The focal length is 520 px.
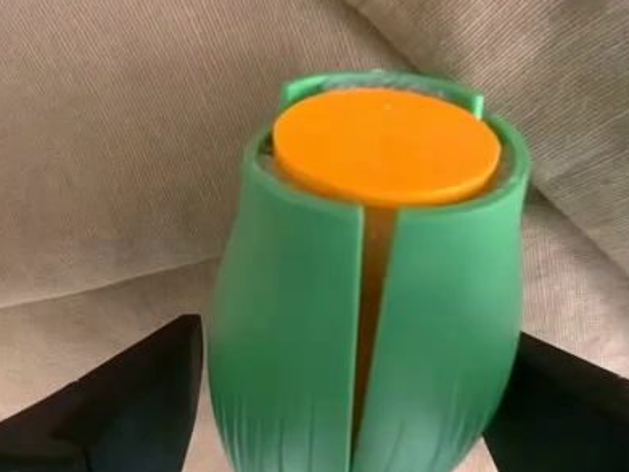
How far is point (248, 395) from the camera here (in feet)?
0.24

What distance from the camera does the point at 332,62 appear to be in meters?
0.09

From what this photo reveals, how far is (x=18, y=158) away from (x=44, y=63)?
0.059 ft

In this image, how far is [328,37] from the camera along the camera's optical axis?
0.08 m

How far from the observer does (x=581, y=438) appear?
0.07m

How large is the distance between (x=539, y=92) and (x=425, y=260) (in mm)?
45

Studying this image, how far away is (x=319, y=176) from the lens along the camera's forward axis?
65 mm

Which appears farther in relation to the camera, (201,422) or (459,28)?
(201,422)

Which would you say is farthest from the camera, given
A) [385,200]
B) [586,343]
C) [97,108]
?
[586,343]

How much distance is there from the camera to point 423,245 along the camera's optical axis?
0.07 metres

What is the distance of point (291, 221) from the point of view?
0.06 metres

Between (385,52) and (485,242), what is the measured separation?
0.121 ft

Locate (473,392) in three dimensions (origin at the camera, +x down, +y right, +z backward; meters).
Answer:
(0.023, 0.023, -0.076)

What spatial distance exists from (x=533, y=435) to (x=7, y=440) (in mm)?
73

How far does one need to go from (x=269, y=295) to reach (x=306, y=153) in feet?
0.06

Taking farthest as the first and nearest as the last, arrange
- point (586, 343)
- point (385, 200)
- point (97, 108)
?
point (586, 343)
point (97, 108)
point (385, 200)

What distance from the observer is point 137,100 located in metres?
0.08

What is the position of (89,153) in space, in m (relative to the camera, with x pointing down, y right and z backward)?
(-0.014, -0.039, -0.088)

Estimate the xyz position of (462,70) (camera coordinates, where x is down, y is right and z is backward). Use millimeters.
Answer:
(-28, 24, -88)

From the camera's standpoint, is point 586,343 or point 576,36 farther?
point 586,343

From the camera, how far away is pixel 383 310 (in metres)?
0.07

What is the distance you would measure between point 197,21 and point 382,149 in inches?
1.39

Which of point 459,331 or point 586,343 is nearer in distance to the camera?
point 459,331
